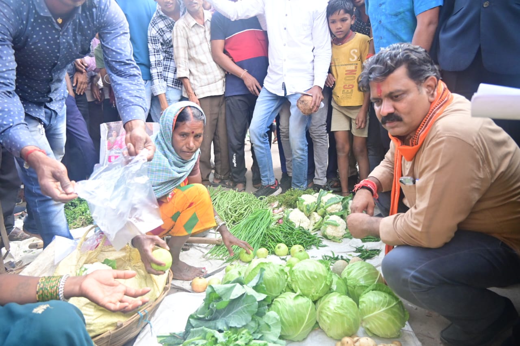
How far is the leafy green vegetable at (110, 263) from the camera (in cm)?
219.5
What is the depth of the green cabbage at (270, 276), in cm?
199.9
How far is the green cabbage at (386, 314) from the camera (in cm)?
184.6
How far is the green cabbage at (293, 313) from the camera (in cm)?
186.4
